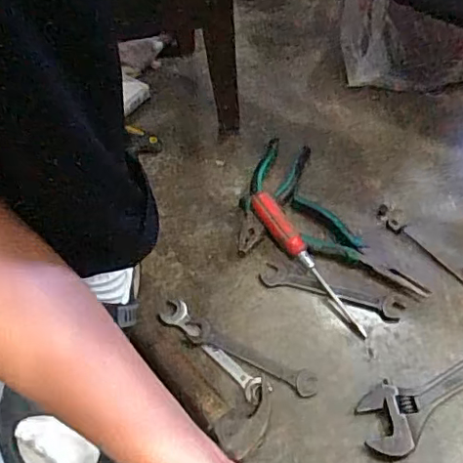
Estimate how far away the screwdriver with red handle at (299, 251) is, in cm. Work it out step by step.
Opposite edges: (261, 190), (362, 337)
Physical size parallel to the image plane ≈ 20.1 cm
Size in the image = √((362 - 261)² + (337 - 190)²) = 178 px
Focal length ≈ 540 px
Distance from the camera = focal length · physical size / size in the image = 540 · 20.1 / 178 = 61.0 cm
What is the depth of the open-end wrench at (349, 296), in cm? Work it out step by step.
Opposite edges: (262, 272), (402, 312)
Physical size parallel to the image plane ≈ 16.2 cm
Size in the image = √((402 - 262)² + (312 - 272)²) = 146 px
Distance from the camera = focal length · physical size / size in the image = 540 · 16.2 / 146 = 59.9 cm
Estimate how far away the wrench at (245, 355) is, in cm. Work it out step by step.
Opposite edges: (187, 325), (316, 390)
Physical size parallel to the image plane ≈ 14.9 cm
Size in the image = √((316 - 187)² + (390 - 325)²) = 144 px
Distance from the camera = focal length · physical size / size in the image = 540 · 14.9 / 144 = 55.9 cm
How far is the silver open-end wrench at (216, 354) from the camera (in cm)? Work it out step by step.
Opposite edges: (160, 312), (257, 402)
Physical size parallel to the image plane ≈ 13.9 cm
Size in the image = √((257 - 160)² + (402 - 312)²) = 132 px
Distance from the camera = focal length · physical size / size in the image = 540 · 13.9 / 132 = 56.9 cm
